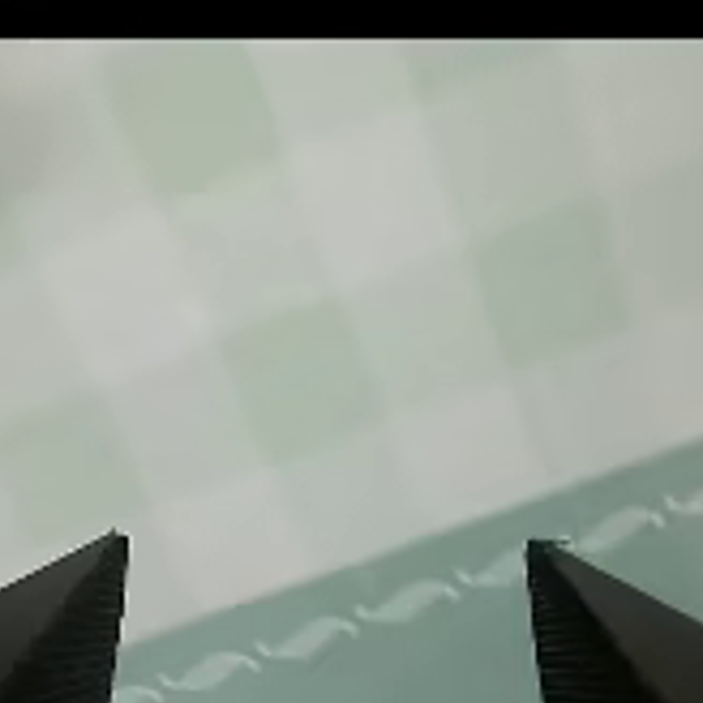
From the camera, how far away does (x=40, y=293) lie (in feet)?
0.968

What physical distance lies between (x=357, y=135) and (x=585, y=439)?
11.4cm

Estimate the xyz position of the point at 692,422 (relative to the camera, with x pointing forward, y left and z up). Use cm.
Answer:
(31.3, -10.4, -2.2)

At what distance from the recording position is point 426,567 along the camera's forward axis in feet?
1.060

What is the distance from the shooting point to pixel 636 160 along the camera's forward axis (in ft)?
0.954

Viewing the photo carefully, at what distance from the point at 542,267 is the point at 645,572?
10.6 centimetres

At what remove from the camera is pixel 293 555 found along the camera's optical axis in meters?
0.320

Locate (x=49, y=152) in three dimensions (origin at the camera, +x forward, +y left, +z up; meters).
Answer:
(0.283, 0.082, 0.054)

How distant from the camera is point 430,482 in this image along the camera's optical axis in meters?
0.315

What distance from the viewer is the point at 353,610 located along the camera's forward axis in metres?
0.326

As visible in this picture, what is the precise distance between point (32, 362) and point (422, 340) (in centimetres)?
11.4

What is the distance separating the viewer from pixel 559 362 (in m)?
0.307

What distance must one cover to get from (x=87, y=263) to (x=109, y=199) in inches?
0.77

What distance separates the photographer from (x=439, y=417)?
310mm

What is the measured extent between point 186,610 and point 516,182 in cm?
16.7

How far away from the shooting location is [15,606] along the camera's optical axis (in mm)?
92

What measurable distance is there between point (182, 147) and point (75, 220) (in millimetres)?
37

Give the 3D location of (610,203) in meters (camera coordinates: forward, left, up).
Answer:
(0.294, -0.073, 0.042)
